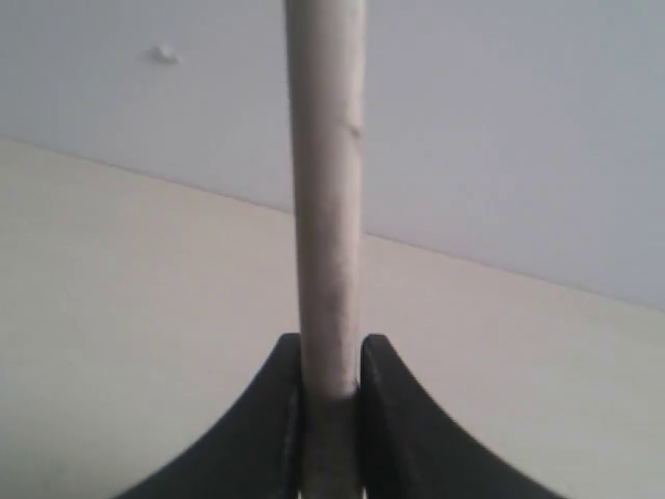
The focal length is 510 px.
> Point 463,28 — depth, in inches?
Maybe 14.2 in.
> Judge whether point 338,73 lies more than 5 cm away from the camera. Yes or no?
yes
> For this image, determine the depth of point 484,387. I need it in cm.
36.2 cm from the camera.
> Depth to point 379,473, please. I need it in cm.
Depth: 8.4 cm.
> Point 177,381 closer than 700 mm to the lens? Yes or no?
yes
